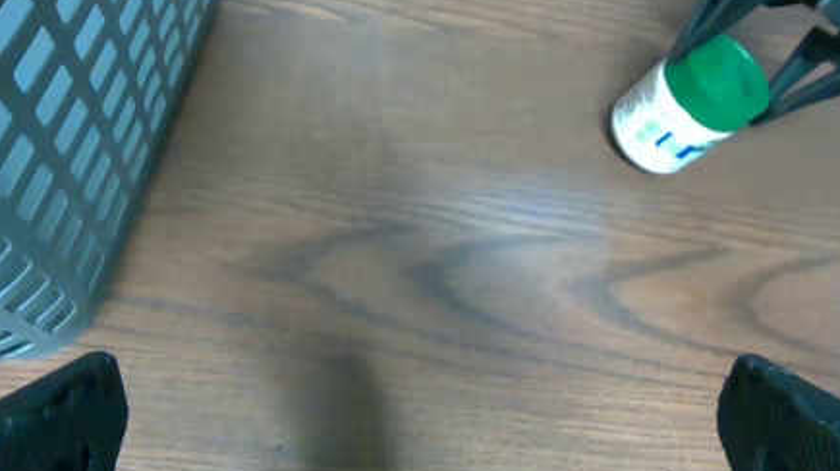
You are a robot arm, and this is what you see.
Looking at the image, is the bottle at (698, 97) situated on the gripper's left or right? Right.
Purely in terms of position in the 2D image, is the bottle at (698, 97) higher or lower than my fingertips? Higher.
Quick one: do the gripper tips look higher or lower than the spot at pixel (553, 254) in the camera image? Lower.
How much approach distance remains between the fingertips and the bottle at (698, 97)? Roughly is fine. Roughly 29 cm.
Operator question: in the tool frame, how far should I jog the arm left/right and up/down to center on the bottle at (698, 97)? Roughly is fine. 17 cm right, 6 cm down.
